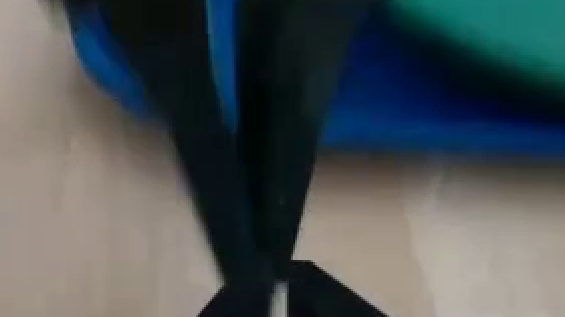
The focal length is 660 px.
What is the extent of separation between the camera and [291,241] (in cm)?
13.5

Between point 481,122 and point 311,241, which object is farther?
point 481,122

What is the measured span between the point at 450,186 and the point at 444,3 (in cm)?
13.3

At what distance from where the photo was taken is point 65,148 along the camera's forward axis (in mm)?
250

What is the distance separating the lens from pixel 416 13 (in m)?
0.310

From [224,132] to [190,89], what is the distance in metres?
0.010

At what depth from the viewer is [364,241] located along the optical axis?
253 mm

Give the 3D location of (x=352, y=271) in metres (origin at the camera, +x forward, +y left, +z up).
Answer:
(0.242, -0.025, -0.041)

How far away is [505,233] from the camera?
0.273 m

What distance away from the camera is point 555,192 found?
0.973 ft

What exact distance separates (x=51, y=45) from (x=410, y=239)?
0.177 metres

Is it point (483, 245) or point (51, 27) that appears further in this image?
point (51, 27)

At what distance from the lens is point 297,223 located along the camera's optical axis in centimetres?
13.5

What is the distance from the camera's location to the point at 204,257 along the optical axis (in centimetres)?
23.1

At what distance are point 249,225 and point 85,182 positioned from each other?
0.423ft

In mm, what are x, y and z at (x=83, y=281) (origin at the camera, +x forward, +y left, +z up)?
(212, 67, -41)

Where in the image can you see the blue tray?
(511, 122)

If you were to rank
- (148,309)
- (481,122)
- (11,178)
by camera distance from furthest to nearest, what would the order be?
(481,122), (11,178), (148,309)
